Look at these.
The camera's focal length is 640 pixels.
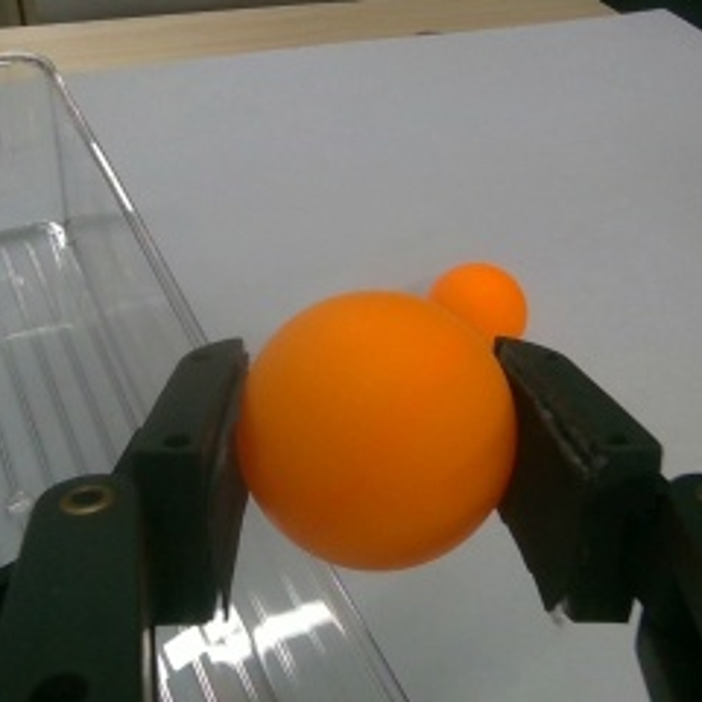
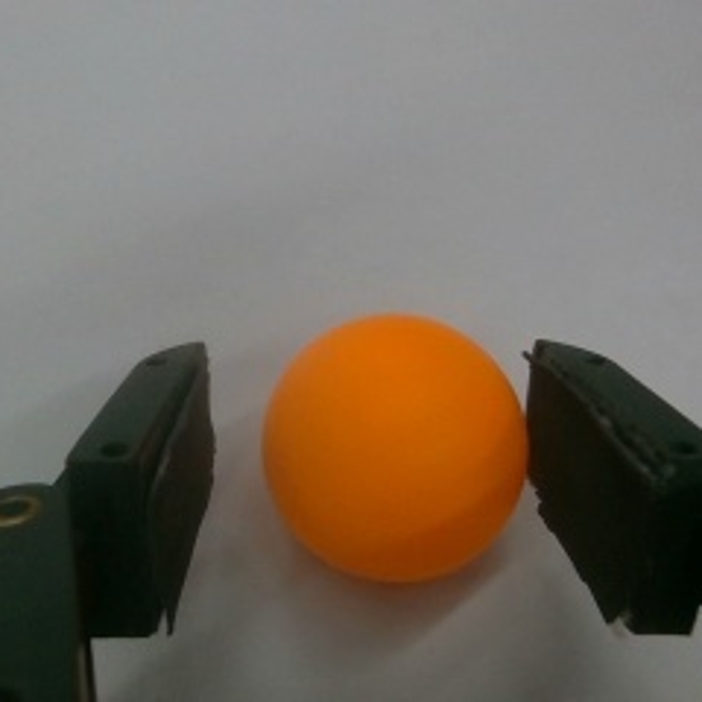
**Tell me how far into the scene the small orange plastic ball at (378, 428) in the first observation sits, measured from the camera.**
2.8 inches

